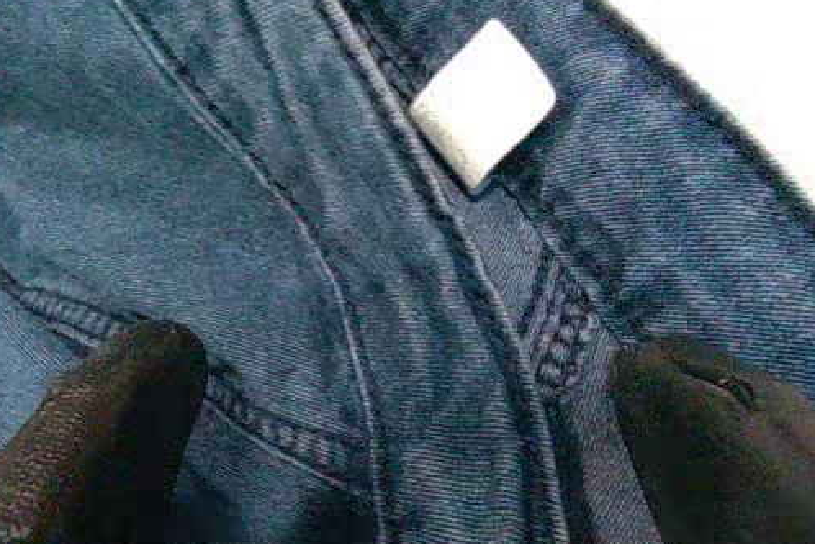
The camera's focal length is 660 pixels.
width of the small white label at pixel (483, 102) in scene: 2.0cm
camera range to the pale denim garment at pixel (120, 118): 12.5cm
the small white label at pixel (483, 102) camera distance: 10.4cm
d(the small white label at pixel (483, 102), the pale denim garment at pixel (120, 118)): 6.8cm
